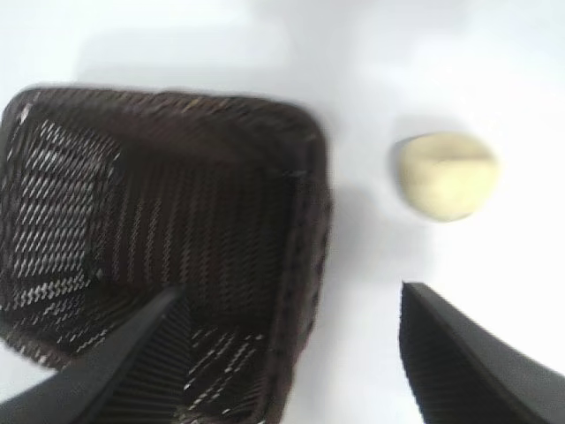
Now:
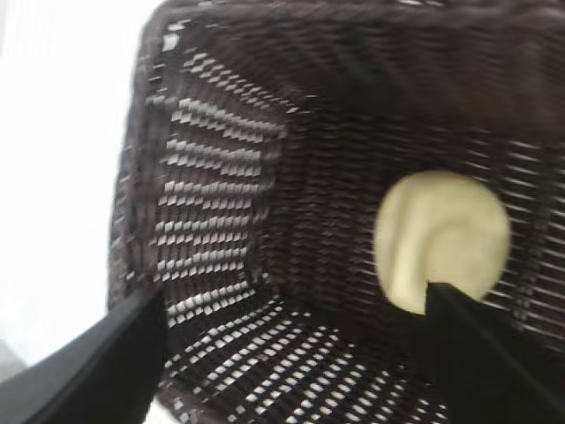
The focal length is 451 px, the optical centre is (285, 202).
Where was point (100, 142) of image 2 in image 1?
out of view
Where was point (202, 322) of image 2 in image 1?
[44, 303]
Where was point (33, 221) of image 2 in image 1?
out of view
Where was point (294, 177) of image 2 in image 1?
[118, 204]
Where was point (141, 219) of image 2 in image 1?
[0, 230]
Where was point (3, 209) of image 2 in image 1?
out of view
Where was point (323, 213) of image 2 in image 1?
[136, 226]
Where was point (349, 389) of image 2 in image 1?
hidden
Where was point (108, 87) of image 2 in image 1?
out of view
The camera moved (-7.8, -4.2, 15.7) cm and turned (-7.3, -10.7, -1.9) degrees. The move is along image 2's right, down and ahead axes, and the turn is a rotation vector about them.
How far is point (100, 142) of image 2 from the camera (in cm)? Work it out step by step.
Match in image 1: out of view, so can't triangulate
Depth ≈ 42.7 cm
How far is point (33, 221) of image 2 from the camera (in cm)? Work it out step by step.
Match in image 1: out of view, so can't triangulate
Depth ≈ 48.4 cm
